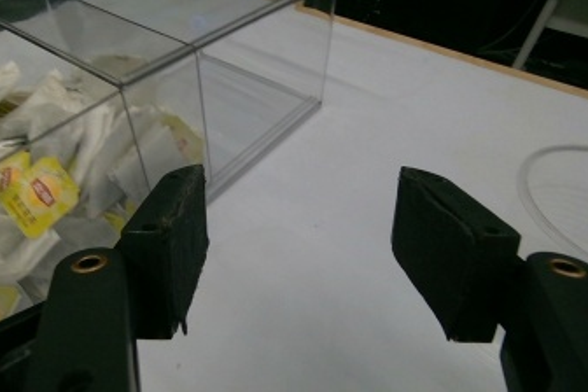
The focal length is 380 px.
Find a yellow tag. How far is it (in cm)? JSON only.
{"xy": [41, 196], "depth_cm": 17.2}
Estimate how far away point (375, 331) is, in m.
0.196
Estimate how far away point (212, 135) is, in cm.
23.0
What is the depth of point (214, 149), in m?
0.239
